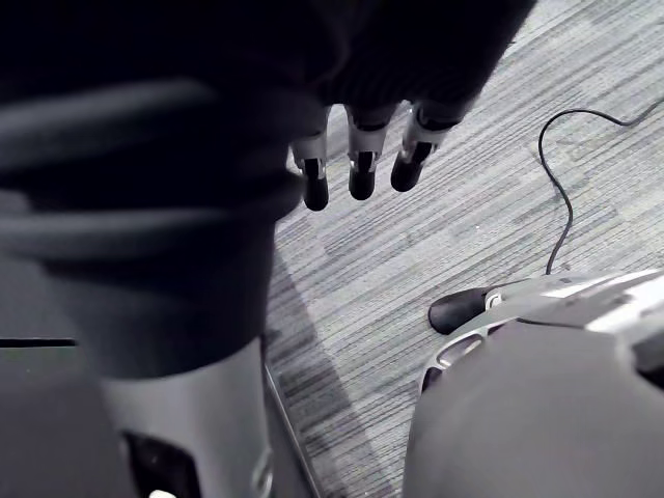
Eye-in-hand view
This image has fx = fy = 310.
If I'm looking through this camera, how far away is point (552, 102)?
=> roughly 23.1 in
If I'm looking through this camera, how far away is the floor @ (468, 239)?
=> roughly 22.8 in
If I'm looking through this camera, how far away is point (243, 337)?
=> roughly 2.5 in
